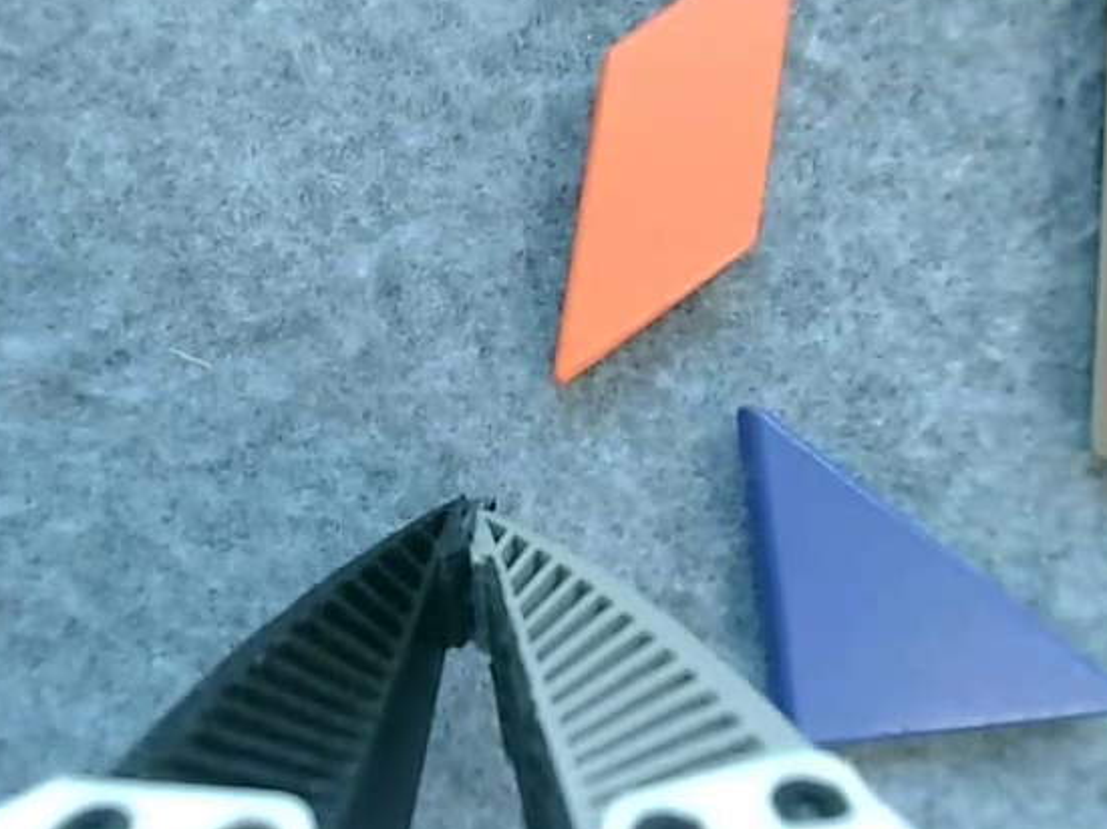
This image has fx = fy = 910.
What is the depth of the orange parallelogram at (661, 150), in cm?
12.7
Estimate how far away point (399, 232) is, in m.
0.135
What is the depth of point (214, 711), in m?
0.087
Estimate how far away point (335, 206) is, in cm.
13.5
